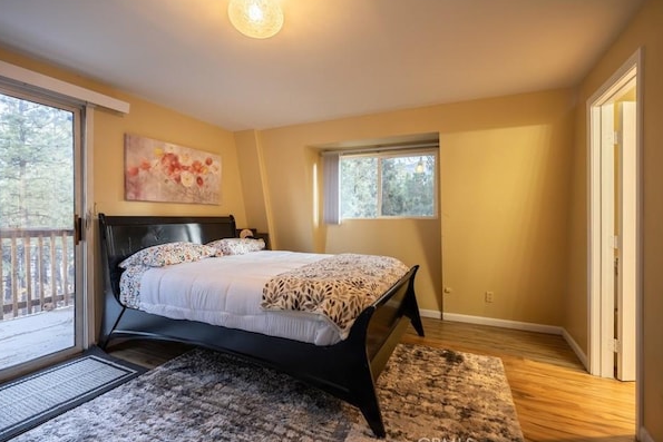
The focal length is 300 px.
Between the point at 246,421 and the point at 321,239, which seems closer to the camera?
the point at 246,421

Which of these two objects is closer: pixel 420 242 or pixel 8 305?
pixel 8 305

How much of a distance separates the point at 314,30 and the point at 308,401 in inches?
97.1

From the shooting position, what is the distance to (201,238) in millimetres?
3651

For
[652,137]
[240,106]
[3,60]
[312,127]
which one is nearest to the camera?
[652,137]

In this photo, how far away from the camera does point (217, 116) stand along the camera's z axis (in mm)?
3690

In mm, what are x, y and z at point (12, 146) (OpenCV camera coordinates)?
(-2530, -593, 2332)

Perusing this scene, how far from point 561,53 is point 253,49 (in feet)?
7.64

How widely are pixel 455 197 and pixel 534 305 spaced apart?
4.69ft

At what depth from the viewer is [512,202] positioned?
3.31 meters

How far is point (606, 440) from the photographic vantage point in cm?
177

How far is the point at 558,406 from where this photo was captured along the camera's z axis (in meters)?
2.05

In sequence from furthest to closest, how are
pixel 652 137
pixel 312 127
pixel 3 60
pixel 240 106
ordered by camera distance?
pixel 312 127, pixel 240 106, pixel 3 60, pixel 652 137

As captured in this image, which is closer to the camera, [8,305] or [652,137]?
[652,137]

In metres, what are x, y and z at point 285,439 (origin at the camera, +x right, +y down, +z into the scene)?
(-0.26, 1.21, 1.69)

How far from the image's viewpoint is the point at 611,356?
2.42m

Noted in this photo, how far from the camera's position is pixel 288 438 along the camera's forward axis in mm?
1694

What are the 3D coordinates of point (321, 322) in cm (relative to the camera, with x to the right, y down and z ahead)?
(-6, 62, 186)

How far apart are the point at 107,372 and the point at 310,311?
1.84 meters

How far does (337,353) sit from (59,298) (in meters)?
2.59

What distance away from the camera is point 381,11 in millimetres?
1819

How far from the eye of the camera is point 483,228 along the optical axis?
346 cm

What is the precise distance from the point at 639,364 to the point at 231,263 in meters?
2.90
